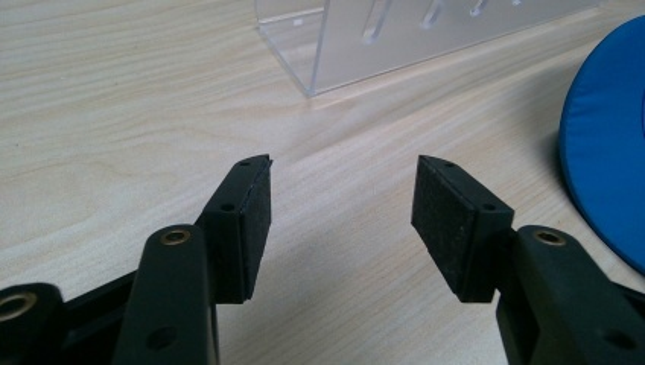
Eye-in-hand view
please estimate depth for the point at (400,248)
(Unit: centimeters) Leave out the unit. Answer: 13.9
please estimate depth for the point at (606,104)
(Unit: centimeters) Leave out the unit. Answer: 17.6
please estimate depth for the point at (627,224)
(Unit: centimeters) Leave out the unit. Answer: 16.1
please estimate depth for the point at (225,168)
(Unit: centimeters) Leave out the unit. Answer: 14.5
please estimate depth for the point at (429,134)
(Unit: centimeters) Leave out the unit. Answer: 17.6
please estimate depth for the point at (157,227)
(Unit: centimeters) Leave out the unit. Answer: 12.7
